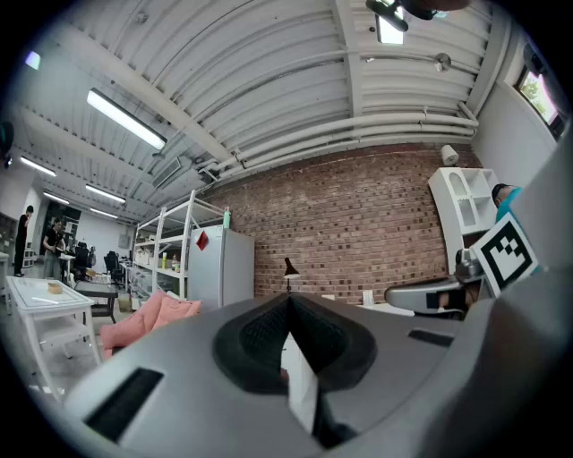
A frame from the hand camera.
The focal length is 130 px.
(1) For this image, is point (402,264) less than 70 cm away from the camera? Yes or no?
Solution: No
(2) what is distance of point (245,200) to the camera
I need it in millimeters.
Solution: 1896 mm or so.
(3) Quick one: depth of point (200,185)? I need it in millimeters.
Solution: The depth is 2163 mm.
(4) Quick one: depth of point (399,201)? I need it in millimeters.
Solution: That's 1178 mm.
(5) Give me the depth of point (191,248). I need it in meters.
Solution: I'd estimate 1.224 m.
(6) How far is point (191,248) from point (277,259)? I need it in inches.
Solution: Just about 37.1 in.
